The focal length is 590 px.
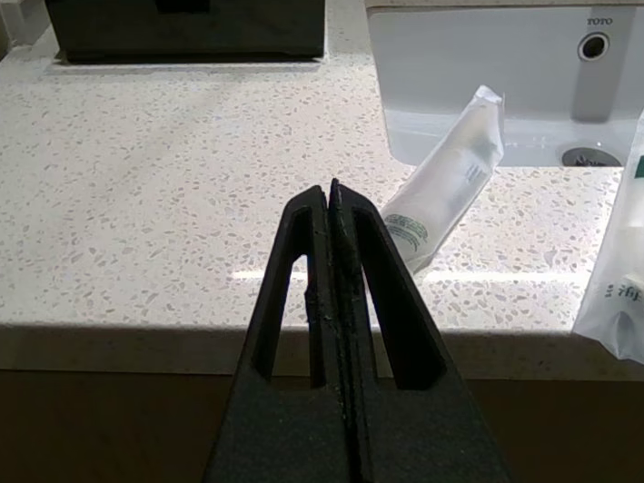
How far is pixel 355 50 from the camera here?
0.490 metres

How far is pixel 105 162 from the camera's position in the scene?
367 millimetres

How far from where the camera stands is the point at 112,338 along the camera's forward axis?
0.913 feet

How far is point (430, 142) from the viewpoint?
61.6 centimetres

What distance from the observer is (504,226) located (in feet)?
1.061

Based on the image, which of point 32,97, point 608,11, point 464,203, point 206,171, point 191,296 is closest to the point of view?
point 191,296

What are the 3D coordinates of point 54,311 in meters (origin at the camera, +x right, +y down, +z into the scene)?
(-0.130, 0.034, 0.277)

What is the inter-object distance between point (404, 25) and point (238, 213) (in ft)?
1.185

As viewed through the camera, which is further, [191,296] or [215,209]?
[215,209]

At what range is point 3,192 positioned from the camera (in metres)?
0.342

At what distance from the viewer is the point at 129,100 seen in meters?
0.425

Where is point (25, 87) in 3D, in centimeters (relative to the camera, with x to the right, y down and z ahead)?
(-23.0, -11.9, 44.0)

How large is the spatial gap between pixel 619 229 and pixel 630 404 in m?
0.096

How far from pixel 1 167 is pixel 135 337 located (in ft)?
0.558

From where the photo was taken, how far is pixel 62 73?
0.456 metres

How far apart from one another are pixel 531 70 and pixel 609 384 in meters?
0.419

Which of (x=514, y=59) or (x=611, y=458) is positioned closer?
(x=611, y=458)

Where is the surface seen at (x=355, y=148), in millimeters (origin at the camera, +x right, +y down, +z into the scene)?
(21, -59, 381)

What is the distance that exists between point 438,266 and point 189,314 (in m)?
0.125

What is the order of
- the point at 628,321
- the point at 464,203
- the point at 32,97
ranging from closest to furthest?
the point at 628,321
the point at 464,203
the point at 32,97

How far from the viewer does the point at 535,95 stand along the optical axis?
65.4cm

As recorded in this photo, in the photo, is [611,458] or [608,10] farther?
[608,10]

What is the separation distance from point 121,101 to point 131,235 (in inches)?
6.07
